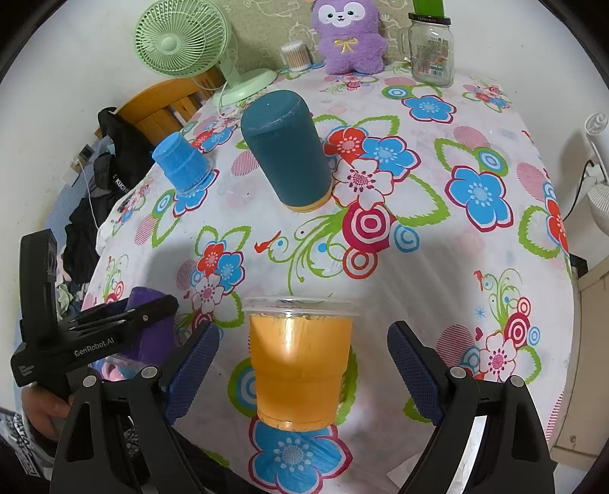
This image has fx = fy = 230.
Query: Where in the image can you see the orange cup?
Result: (x=298, y=360)
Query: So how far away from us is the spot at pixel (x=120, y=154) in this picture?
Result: 26.6 inches
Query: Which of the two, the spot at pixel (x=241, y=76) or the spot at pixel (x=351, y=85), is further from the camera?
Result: The spot at pixel (x=241, y=76)
